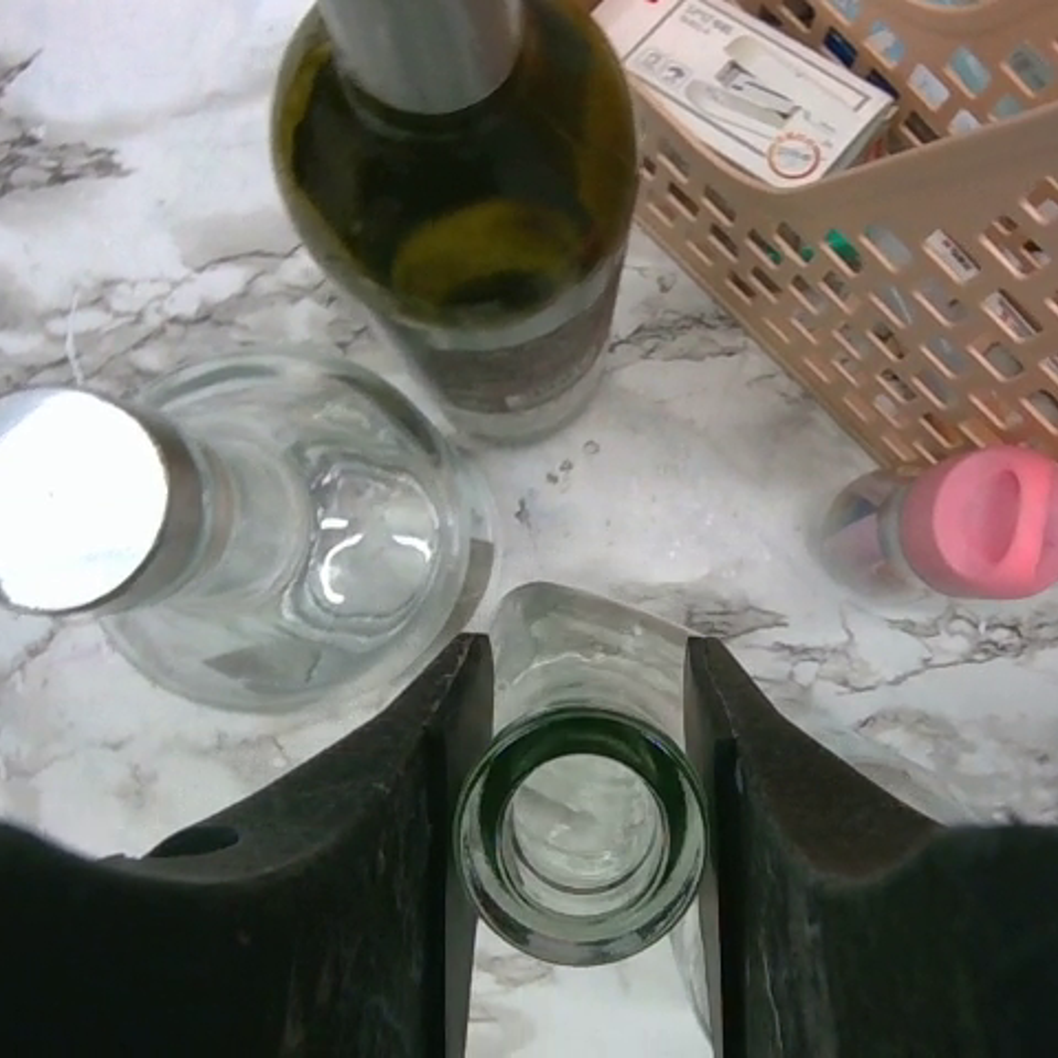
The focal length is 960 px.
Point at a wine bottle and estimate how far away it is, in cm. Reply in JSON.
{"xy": [452, 148], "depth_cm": 15.7}
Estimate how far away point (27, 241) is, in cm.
36.1
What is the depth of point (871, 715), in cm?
37.4
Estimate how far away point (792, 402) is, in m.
0.378
